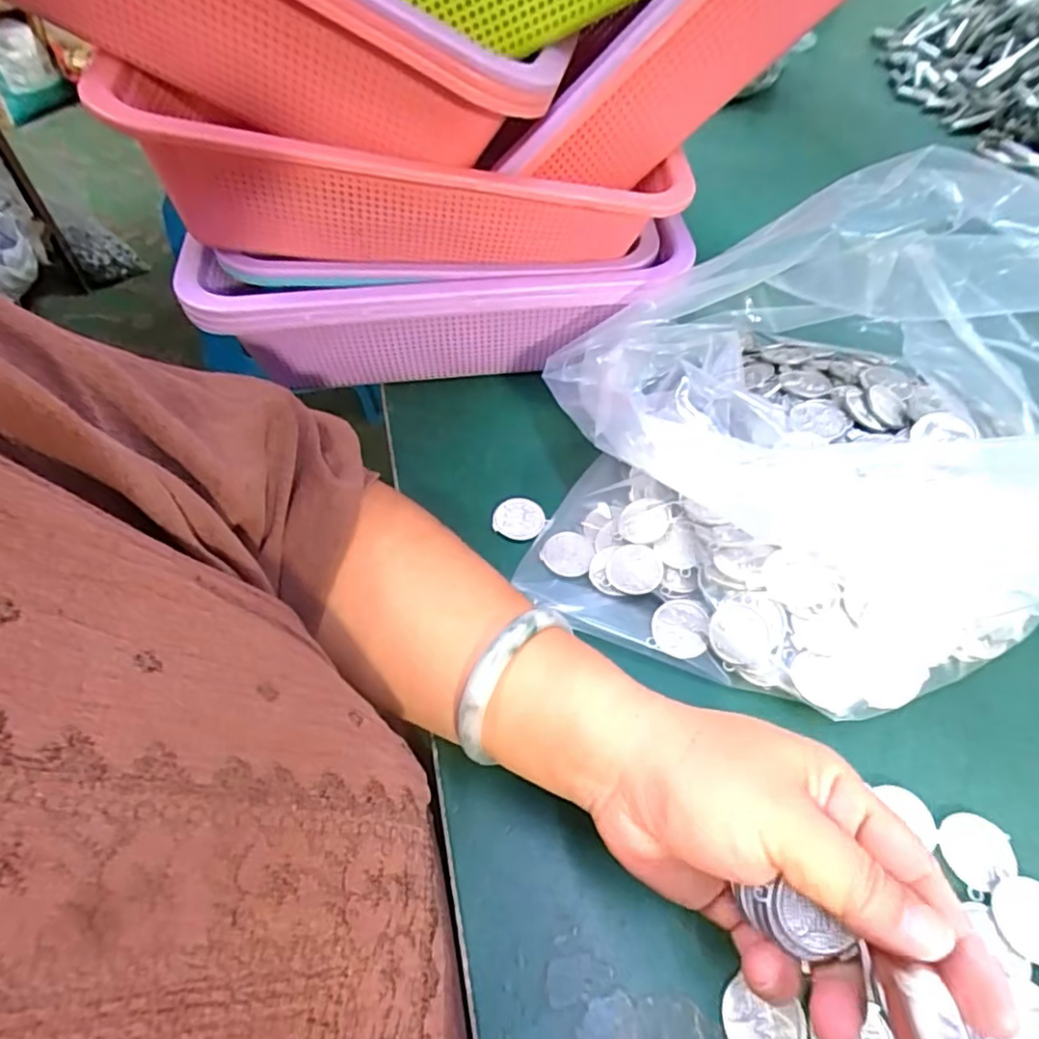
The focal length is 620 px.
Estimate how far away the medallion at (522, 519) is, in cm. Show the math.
Opposite edges: (491, 519), (546, 520)
Actual size ≈ 3.2 cm
Size in the image = √((546 − 491)² + (520 − 519)²) = 55 px
Depth = focal length × actual size / size in the image = 620 × 3.2 / 55 = 36.1 cm
